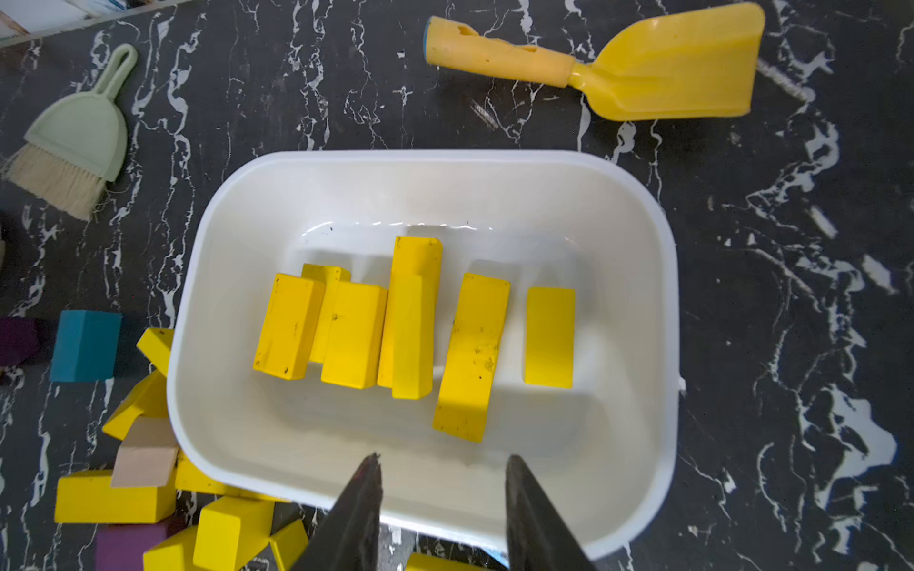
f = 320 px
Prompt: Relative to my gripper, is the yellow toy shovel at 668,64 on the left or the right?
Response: Right

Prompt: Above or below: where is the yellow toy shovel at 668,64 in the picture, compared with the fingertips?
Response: Above

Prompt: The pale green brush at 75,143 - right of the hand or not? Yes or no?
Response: No

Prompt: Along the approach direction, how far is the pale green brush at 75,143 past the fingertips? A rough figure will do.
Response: Approximately 25 centimeters

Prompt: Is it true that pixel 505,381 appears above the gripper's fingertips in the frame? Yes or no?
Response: Yes

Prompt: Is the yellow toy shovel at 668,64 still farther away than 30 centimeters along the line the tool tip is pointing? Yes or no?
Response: No

